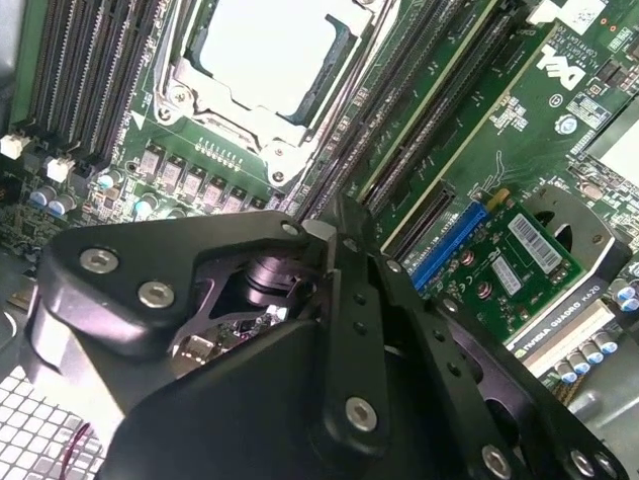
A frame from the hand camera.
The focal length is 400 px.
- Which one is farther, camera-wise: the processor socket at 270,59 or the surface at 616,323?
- the surface at 616,323
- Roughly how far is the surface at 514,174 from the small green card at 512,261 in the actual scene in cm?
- 5.0 cm
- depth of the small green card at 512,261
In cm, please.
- 14.8 cm
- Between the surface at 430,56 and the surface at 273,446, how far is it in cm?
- 14.8 cm
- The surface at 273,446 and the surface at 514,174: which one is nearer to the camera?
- the surface at 273,446
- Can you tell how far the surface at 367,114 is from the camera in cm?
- 16.8 cm
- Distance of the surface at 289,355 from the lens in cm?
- 7.9 cm
